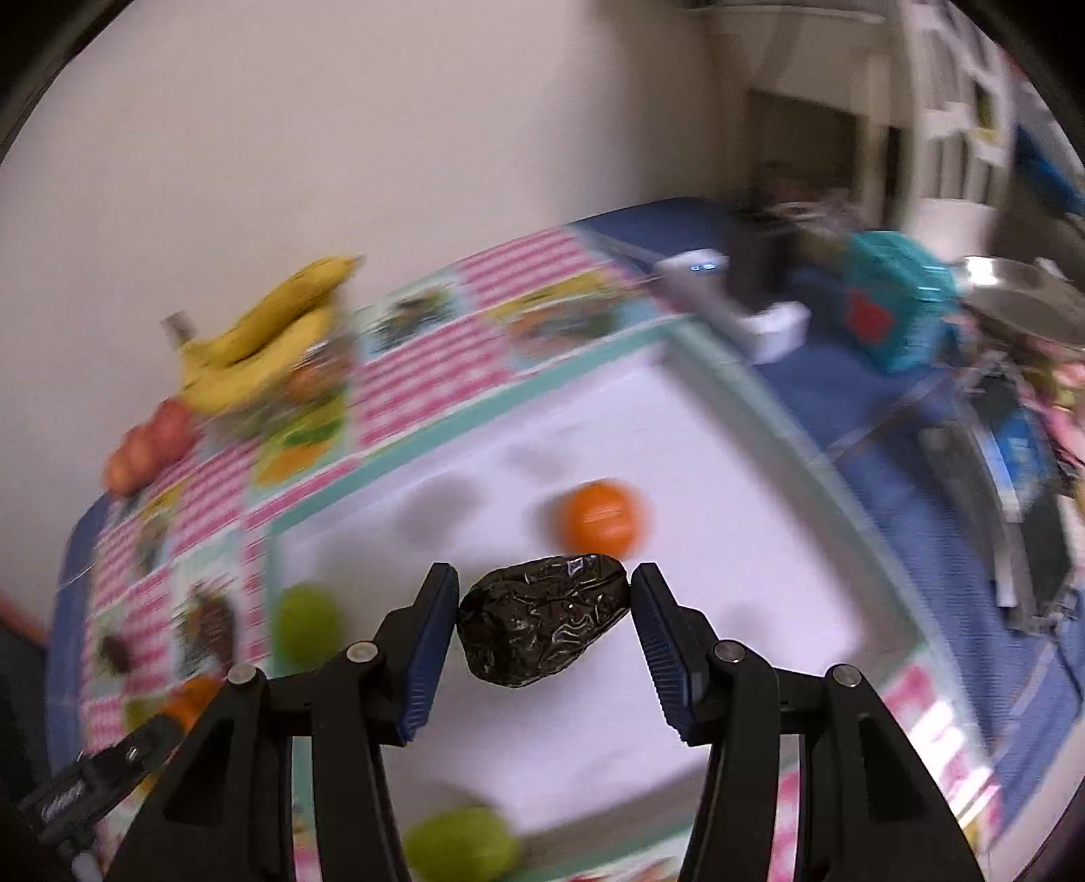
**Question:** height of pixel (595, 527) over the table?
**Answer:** 3.0 cm

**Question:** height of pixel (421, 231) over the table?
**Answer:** 5.4 cm

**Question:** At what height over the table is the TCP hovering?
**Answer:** 6.7 cm

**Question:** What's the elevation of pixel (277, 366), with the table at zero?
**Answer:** 5.3 cm

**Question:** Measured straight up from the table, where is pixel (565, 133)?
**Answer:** 11.2 cm

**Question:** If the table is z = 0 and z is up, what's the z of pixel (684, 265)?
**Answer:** 2.7 cm

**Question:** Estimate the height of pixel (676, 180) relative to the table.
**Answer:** 2.4 cm

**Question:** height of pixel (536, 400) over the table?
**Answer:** 1.6 cm

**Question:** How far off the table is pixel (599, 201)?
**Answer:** 1.7 cm

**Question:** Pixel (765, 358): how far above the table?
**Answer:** 0.0 cm

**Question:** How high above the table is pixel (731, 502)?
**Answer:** 0.0 cm

